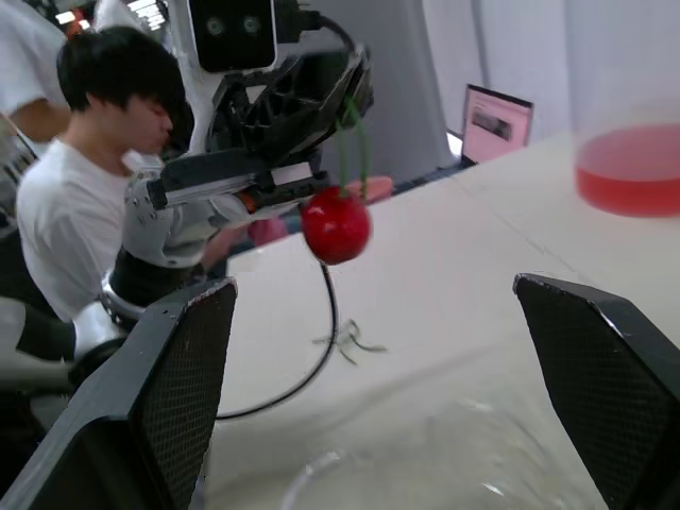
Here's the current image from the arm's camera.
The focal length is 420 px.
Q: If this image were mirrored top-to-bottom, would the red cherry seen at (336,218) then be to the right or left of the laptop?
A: left
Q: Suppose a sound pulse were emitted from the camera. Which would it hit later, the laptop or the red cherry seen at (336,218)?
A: the laptop
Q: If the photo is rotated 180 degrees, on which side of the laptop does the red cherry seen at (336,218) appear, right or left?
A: right
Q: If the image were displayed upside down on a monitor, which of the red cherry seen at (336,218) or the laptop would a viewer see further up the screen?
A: the red cherry
